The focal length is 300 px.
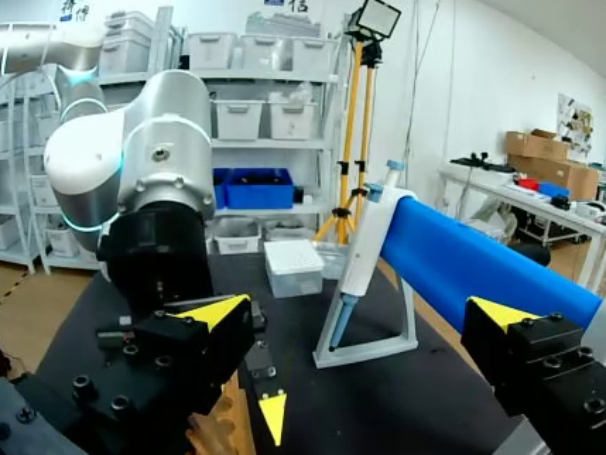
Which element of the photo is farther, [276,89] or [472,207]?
[472,207]

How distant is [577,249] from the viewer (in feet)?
7.39

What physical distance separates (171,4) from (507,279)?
265.3cm

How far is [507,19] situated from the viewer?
2.14m

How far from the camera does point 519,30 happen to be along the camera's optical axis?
2.21 metres

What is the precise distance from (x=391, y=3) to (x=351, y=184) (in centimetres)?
168.2

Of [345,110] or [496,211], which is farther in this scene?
[496,211]

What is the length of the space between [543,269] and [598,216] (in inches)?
65.03

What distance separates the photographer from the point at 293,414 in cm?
32.6

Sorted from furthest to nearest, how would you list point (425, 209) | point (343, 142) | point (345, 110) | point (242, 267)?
point (343, 142) > point (345, 110) > point (242, 267) > point (425, 209)

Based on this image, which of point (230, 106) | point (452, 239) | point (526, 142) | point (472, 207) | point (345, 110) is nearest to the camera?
point (452, 239)

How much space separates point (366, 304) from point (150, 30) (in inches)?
84.53

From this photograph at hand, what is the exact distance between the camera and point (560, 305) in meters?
0.11

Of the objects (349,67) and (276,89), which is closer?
(349,67)

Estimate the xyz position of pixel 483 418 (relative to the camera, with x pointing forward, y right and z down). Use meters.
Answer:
(0.274, 0.213, 0.259)

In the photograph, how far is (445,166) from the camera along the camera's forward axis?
87.51 inches

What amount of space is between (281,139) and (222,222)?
2.689ft

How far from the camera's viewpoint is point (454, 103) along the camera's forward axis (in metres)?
2.41

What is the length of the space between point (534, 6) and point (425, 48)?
1.46 meters

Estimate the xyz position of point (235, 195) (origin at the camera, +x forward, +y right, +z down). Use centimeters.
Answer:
(176.8, -41.4, -18.4)

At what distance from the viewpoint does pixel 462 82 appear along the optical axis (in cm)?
235.4

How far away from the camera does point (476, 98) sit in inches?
95.72

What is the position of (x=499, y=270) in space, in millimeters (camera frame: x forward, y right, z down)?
(156, 121, 30)
